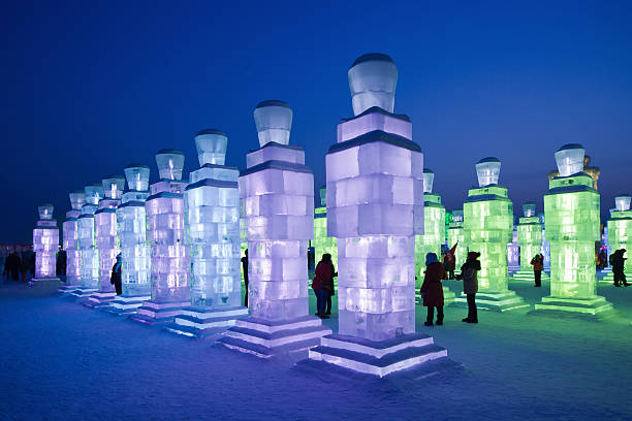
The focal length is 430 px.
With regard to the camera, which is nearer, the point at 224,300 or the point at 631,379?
the point at 631,379

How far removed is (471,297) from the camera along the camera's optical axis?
31.8ft

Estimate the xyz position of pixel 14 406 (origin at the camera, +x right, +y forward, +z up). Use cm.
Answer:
(-354, 500, -230)

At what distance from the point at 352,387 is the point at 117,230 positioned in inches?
447

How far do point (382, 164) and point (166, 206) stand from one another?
6.85 meters

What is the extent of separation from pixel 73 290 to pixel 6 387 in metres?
12.6

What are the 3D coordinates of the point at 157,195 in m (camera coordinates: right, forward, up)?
(-4.06, 10.92, 0.38)

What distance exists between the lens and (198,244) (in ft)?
30.7

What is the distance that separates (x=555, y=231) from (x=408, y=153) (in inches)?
278

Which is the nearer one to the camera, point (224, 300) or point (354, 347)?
point (354, 347)

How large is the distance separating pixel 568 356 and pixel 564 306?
4468 millimetres

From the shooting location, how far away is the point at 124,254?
42.1 ft

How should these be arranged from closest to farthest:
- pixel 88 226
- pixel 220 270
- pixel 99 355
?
pixel 99 355 → pixel 220 270 → pixel 88 226

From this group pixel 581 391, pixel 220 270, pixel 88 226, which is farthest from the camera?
pixel 88 226

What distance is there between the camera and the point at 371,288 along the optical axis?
5809mm

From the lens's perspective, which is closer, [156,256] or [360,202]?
[360,202]

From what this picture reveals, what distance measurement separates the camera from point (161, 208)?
10812mm

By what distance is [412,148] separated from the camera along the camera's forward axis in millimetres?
6168

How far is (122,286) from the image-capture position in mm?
12883

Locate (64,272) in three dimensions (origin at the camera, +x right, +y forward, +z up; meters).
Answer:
(-16.71, 28.31, -4.15)

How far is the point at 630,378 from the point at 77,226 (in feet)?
59.4

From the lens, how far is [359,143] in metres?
5.91

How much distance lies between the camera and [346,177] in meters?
6.11
